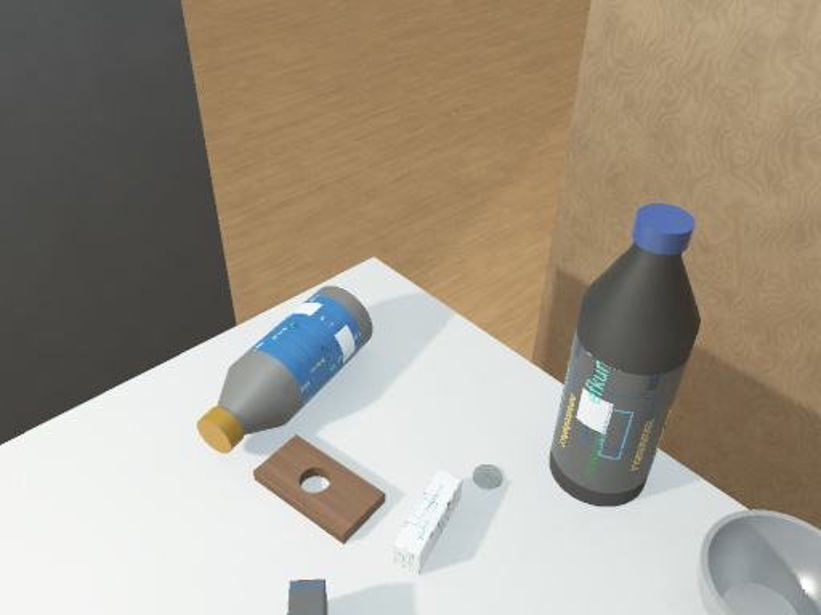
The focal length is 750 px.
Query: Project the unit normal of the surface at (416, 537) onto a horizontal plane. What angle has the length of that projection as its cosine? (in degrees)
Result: 89
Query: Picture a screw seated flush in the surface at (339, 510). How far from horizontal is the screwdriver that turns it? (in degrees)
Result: 90
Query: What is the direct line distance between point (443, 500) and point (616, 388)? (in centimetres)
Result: 13
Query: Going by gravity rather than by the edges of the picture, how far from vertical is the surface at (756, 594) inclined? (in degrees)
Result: 90
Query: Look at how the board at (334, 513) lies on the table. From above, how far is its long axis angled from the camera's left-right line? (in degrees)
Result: 38
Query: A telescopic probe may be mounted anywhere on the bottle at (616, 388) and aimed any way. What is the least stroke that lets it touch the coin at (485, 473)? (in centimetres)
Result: 3
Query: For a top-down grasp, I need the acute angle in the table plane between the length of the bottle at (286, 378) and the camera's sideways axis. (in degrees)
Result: 58
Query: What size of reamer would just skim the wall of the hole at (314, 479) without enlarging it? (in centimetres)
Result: 2
